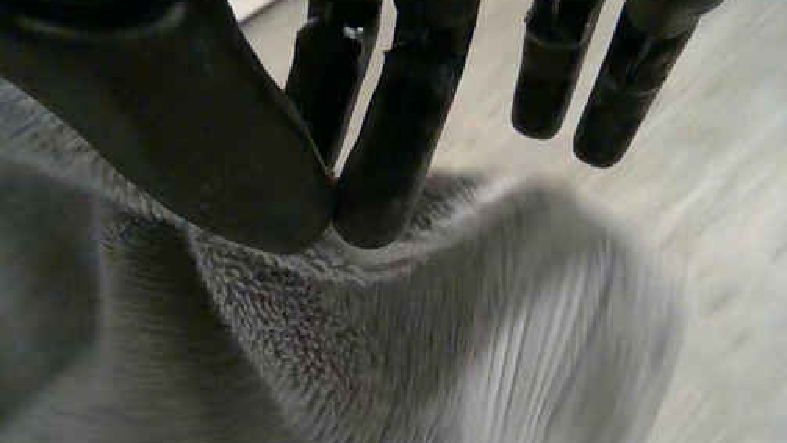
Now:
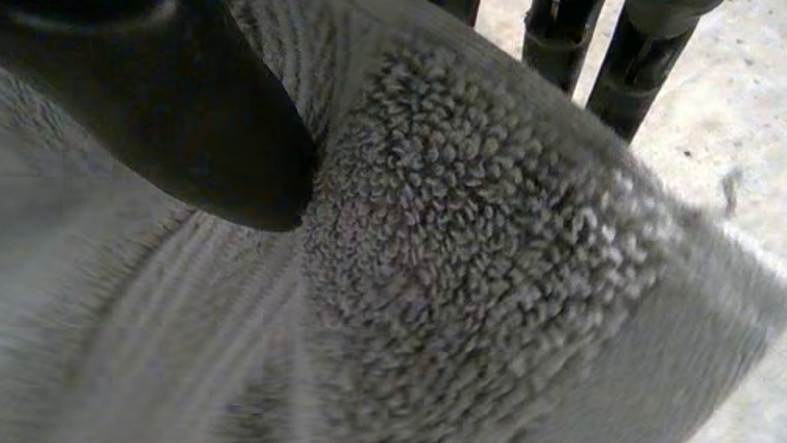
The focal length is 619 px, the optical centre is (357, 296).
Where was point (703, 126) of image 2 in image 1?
[785, 227]
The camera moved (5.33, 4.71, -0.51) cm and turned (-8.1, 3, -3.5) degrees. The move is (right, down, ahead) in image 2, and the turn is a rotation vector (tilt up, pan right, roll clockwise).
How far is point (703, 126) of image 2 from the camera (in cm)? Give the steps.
Match in image 1: (785, 227)
Lens distortion: small
Corrected for the turn = (785, 227) rotated by (8.1, -3, 3.5) degrees = (754, 166)
Shift in x = 754 - 703 = 51 px
Pixels from centre = 754 - 357 = 397 px
Depth = (focal length × move right - pixels from centre × move ahead) / shift = (619 × 5.33 - 397 × (-0.51)) / 51 = (3299.27 - (-202.47)) / 51 = 3501.74 / 51 = 68.7 cm
